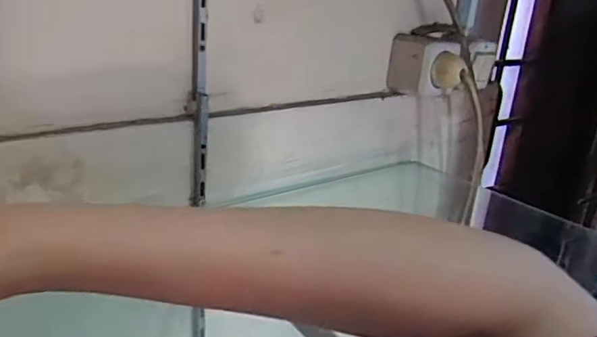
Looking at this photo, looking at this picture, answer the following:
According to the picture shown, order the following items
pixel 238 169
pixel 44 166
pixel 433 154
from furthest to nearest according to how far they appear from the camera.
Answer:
pixel 433 154 → pixel 238 169 → pixel 44 166

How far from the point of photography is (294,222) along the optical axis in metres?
0.26

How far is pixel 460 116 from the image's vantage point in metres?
0.65

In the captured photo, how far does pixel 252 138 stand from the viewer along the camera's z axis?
0.47m

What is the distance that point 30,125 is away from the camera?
0.37m

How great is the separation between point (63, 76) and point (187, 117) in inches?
3.73

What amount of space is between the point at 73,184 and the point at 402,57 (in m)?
0.34

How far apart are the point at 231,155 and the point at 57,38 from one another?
16.5 cm

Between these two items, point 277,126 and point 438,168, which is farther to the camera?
point 438,168

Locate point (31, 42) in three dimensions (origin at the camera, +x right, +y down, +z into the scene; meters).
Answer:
(-0.190, -0.089, 0.373)

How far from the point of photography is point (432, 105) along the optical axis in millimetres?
615

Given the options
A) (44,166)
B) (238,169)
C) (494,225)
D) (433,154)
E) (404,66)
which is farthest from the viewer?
(494,225)

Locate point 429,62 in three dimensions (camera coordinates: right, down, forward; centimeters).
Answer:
(13.4, -10.7, 53.4)

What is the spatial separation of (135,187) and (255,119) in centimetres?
12.9

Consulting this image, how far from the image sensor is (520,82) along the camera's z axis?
90.0cm

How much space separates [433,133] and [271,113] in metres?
0.25

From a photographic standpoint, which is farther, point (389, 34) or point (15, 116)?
point (389, 34)

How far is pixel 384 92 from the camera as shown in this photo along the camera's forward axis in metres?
0.56

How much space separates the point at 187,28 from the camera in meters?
0.41

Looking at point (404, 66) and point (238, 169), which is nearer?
point (238, 169)

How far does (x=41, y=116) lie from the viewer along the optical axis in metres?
0.38

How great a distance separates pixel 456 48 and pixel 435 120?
0.10 meters

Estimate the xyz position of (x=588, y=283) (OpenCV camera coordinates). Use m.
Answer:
(0.340, 0.135, 0.616)
